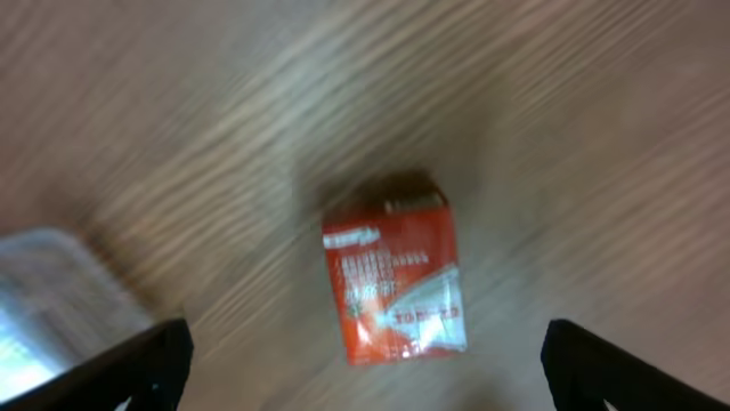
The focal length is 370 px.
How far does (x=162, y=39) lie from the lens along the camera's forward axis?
0.209m

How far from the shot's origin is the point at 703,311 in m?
0.252

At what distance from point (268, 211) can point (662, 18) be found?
0.839ft

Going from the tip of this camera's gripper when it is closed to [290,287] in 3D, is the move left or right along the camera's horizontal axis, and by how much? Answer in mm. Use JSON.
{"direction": "left", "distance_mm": 47}

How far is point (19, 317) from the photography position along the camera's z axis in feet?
0.813

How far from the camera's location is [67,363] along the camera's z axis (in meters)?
0.256

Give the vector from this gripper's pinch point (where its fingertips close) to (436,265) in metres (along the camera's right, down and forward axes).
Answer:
(0.041, -0.001, 0.107)

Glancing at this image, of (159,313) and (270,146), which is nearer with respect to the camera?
(270,146)

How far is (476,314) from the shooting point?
0.251 meters

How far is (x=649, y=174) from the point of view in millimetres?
229

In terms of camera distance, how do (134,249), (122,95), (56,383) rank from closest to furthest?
(56,383)
(122,95)
(134,249)

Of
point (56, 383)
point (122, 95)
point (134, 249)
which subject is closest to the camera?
point (56, 383)

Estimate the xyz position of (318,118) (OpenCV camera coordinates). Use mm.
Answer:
(-26, -51, 220)

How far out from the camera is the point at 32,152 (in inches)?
8.78

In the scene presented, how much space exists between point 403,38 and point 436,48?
0.065ft

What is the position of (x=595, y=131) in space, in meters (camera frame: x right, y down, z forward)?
(0.142, -0.044, 0.223)

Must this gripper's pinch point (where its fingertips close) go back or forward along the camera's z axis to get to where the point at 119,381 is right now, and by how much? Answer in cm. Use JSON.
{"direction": "back", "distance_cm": 2.5}

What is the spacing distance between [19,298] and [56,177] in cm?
9.0

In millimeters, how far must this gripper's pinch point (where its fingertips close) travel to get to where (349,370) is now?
186

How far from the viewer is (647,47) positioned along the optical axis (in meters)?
0.212

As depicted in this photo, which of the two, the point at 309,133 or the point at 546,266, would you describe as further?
the point at 546,266

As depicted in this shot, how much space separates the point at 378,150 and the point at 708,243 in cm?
22.6

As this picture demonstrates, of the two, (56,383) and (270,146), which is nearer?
(56,383)

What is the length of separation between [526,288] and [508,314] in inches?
0.87

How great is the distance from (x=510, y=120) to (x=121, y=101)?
23.1cm

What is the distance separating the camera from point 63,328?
9.84 inches

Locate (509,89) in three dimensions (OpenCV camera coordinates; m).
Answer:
(0.087, -0.067, 0.217)
